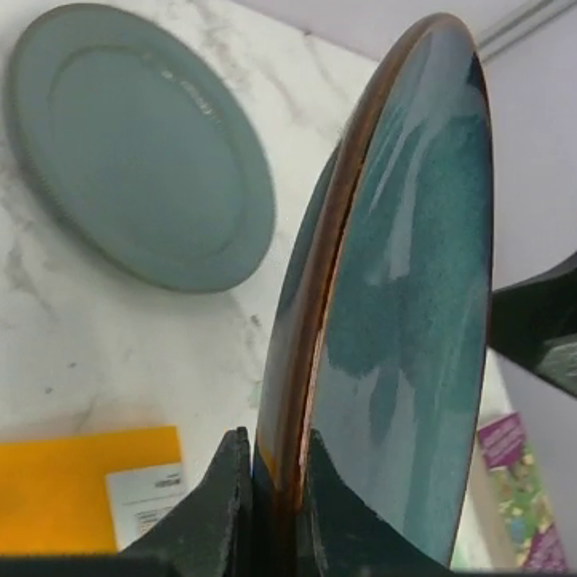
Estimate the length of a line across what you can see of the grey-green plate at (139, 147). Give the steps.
Real size: about 21.9 cm
Edge pixels: (23, 32), (258, 267)
Size in pixels = sqrt((258 - 23)^2 + (267 - 32)^2) = 332 px
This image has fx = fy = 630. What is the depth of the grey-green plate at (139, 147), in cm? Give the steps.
Depth = focal length * real size / size in pixels = 630 * 21.9 / 332 = 41.6 cm
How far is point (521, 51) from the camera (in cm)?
78.5
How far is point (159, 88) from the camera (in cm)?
47.5
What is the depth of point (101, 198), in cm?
40.8
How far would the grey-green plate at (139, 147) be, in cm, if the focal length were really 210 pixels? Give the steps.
Depth = focal length * real size / size in pixels = 210 * 21.9 / 332 = 13.9 cm
